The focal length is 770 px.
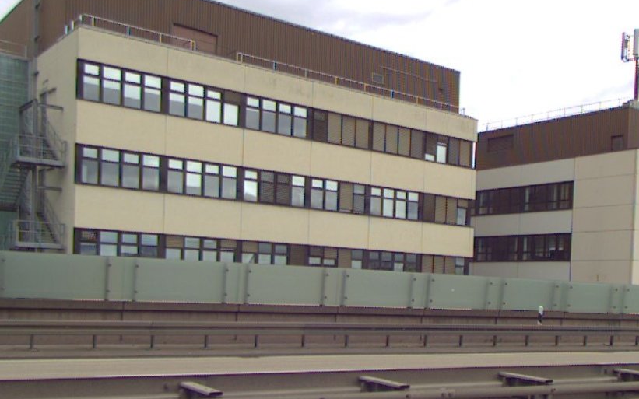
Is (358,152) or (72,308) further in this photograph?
(358,152)

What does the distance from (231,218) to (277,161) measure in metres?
4.80

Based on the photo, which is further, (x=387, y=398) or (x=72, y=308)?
(x=72, y=308)

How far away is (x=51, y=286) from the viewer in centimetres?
1768

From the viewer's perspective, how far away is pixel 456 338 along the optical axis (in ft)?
72.9

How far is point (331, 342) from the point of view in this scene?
64.9ft

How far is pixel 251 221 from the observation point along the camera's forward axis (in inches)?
1847

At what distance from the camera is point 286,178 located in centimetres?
4874

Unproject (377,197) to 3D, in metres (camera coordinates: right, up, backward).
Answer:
(4.42, 0.07, -58.05)

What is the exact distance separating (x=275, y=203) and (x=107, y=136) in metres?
11.2

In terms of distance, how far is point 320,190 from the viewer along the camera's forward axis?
59.4 m

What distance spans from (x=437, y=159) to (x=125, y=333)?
4103cm

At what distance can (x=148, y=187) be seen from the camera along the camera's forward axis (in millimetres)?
43029

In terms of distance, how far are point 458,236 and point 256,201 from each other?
17916mm

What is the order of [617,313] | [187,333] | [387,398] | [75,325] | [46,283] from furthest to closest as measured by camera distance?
[617,313], [187,333], [46,283], [75,325], [387,398]

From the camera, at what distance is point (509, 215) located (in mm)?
67018

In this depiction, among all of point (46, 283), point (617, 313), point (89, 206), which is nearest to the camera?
point (46, 283)

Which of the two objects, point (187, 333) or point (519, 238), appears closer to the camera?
point (187, 333)

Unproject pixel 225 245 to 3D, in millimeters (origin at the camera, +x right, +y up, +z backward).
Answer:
(-5610, -2636, -45903)

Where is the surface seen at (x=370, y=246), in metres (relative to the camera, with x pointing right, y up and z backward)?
(3.55, -3.09, -52.41)

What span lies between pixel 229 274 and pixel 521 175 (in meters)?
50.9

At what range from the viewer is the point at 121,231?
42188 millimetres

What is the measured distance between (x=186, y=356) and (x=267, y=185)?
32.5m
